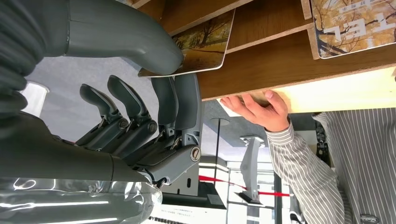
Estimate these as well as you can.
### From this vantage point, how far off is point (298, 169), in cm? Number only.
46.6

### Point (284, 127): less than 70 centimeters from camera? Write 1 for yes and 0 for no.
1

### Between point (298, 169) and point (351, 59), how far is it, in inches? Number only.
16.8

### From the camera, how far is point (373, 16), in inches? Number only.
3.1

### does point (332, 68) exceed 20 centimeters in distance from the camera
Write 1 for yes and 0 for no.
0

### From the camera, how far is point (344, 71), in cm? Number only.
9.8

